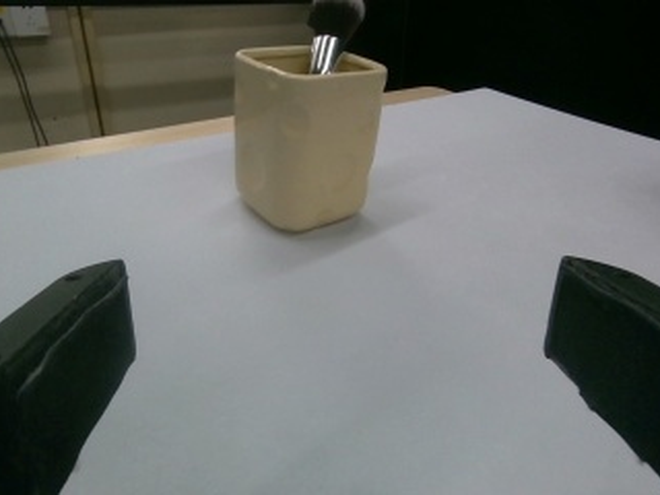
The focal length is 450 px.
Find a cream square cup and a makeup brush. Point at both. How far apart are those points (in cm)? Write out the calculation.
Cream square cup: at (306, 114), depth ~ 26.2 cm
Makeup brush: at (339, 25), depth ~ 30.3 cm
Difference across the image ~ 7.6 cm
Depth difference = 30.3 - 26.2 = 4.1 cm
Total distance = sqrt(difference across the image**2 + depth difference**2) = sqrt(7.6**2 + 4.1**2) = 8.6 cm
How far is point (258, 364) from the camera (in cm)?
21.9
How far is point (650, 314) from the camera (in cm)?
6.9
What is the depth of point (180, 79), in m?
1.519
